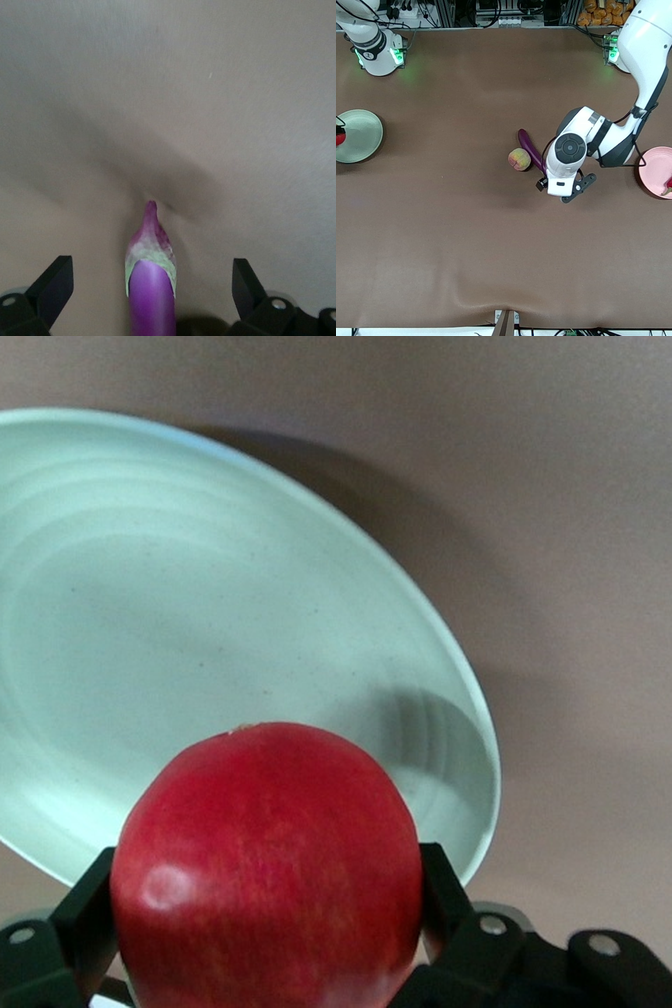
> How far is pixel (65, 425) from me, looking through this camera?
About 12.6cm.
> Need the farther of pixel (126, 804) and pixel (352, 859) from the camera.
Pixel (126, 804).
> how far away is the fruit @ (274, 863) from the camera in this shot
About 10.9cm.
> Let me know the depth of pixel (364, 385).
About 12.7cm.
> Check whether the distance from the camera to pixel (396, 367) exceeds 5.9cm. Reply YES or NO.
YES.
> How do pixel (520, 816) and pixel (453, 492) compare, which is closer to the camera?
Pixel (453, 492).
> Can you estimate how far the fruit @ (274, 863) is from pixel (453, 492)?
About 9.8cm.
